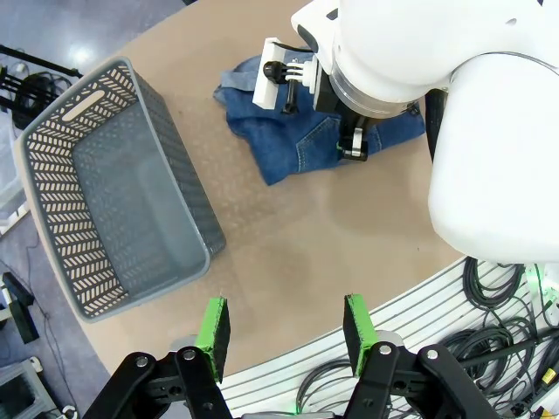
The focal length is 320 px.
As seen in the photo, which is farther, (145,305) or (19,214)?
(19,214)

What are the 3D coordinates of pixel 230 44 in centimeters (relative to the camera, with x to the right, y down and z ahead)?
(-7.8, -27.0, 45.7)

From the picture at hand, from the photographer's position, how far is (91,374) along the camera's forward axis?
1.48 metres

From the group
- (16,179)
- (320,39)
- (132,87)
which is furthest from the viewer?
(16,179)

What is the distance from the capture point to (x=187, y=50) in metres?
0.46

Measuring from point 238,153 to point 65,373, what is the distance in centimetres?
199.8

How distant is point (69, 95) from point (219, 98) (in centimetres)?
22.3

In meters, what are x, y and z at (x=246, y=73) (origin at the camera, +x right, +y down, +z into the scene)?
(-0.044, -0.189, 0.406)

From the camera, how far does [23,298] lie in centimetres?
143.5

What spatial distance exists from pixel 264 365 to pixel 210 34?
2.120ft

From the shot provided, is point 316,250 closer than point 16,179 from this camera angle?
Yes

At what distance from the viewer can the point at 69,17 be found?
4.586 feet

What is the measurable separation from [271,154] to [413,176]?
217 millimetres

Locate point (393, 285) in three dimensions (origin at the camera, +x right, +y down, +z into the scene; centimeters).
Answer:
(17.6, 11.3, 45.4)

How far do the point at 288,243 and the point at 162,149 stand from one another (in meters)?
0.22

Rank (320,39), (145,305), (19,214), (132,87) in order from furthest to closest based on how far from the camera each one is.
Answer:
(19,214) → (145,305) → (132,87) → (320,39)

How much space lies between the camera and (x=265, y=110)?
1.333 ft

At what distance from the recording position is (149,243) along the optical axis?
473 millimetres

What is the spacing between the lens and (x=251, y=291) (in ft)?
1.54

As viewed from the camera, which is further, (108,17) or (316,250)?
(108,17)

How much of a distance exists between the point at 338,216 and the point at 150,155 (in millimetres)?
305

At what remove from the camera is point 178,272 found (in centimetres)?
47.0

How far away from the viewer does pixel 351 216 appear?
0.46m
